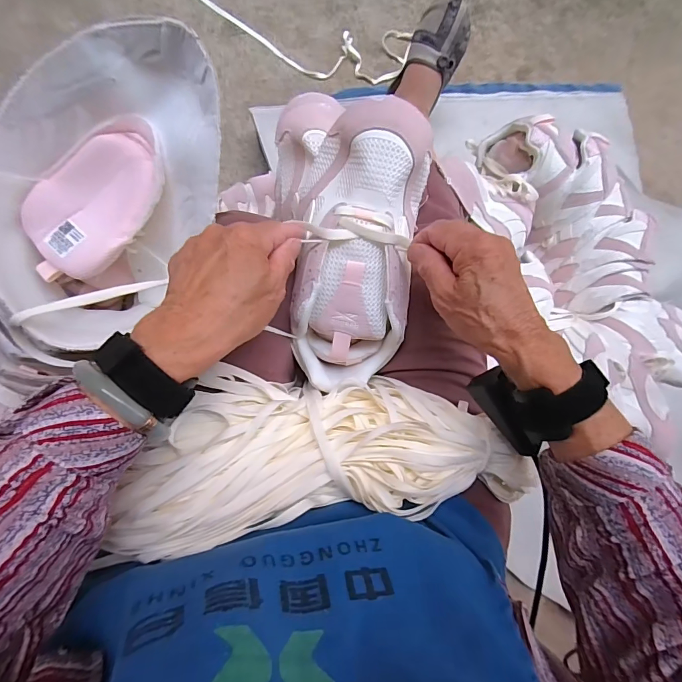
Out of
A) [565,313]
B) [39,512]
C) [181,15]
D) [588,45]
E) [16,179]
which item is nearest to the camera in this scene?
[39,512]

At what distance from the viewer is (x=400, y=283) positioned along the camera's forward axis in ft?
1.115

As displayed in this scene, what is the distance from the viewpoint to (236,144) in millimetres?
702

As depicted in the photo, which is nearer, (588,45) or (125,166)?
(125,166)

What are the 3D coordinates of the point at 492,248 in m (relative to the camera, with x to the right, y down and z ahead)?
(0.104, -0.064, 0.268)

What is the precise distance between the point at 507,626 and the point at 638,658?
7.5 centimetres

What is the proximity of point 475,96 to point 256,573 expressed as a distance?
89.6cm

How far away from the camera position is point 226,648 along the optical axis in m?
0.181

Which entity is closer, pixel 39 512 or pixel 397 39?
pixel 39 512

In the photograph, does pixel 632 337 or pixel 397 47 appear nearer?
pixel 632 337

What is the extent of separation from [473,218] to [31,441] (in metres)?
0.521

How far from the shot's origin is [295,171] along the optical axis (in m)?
0.383

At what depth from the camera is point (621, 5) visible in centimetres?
83.1

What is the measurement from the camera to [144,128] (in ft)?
0.957

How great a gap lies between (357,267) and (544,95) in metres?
0.732

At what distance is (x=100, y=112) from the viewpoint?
283 millimetres

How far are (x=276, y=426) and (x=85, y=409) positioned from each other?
0.147 meters

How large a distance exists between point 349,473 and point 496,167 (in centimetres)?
57.9

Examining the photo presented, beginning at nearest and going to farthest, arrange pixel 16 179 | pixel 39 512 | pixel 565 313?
1. pixel 39 512
2. pixel 16 179
3. pixel 565 313

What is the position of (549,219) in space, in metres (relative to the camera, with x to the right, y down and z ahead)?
(0.342, -0.200, 0.640)

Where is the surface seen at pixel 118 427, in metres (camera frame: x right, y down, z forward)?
(-0.119, 0.046, 0.208)

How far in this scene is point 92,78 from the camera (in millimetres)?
266

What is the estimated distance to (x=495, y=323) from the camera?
262 mm
